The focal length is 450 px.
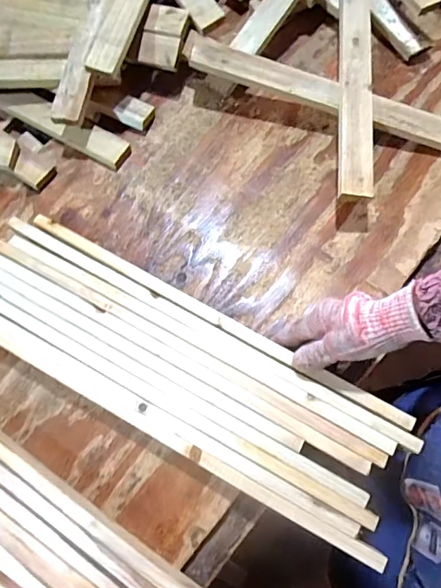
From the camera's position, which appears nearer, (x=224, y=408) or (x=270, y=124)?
(x=224, y=408)

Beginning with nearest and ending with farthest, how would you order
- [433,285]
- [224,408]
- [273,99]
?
[433,285], [224,408], [273,99]

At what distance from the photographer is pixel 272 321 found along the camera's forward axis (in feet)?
1.82

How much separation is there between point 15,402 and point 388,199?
20.76 inches

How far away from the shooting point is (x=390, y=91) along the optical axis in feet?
2.17

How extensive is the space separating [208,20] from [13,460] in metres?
0.60

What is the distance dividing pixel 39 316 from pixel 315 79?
463 mm

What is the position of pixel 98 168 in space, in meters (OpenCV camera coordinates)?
(-0.168, -0.173, 0.630)

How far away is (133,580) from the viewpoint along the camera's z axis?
43.5 cm

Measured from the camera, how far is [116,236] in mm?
601

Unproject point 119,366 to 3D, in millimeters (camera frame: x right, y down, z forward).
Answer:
(-112, 80, 505)

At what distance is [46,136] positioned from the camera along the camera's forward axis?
2.149ft

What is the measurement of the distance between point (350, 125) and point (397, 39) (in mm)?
205

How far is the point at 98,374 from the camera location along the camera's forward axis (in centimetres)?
50.3

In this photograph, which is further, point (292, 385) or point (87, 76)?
point (87, 76)

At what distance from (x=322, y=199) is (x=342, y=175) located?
0.06m

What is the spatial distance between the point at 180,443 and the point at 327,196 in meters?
0.36

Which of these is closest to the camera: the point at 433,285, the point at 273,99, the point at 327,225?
the point at 433,285

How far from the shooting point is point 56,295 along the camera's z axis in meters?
0.54

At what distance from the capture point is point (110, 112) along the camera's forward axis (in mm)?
645

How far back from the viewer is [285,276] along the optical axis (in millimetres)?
570

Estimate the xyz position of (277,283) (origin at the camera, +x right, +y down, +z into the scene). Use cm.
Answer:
(7.1, -1.4, 56.8)

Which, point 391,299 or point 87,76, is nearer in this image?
point 391,299
